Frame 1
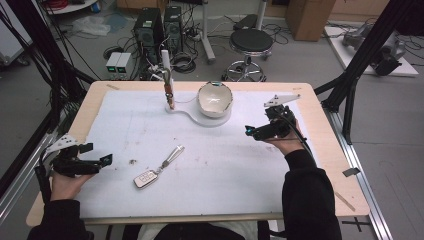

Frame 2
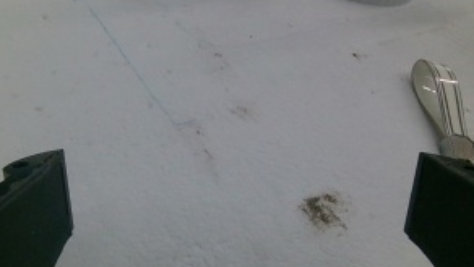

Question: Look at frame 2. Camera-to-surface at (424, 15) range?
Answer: The depth of the surface at (424, 15) is 38.5 cm.

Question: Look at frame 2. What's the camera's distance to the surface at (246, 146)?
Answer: Seen from the camera, the surface at (246, 146) lies at a depth of 19.9 cm.

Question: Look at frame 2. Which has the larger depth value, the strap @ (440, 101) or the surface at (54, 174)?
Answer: Between the surface at (54, 174) and the strap @ (440, 101), the one that lies farther from the camera is the strap @ (440, 101).

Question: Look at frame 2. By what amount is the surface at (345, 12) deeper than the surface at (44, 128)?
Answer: Taking the surface at (44, 128) as the reference, the surface at (345, 12) is farther away by 17.4 cm.

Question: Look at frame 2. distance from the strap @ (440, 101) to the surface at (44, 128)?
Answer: The estimated distance from the surface at (44, 128) to the strap @ (440, 101) is 24.6 cm.

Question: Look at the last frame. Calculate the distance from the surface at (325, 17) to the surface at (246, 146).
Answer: A straight line from the surface at (325, 17) to the surface at (246, 146) would be 18.9 cm long.

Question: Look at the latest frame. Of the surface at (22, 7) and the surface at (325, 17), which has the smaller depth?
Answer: In the depth comparison of the surface at (22, 7) and the surface at (325, 17), the closer one is the surface at (22, 7).

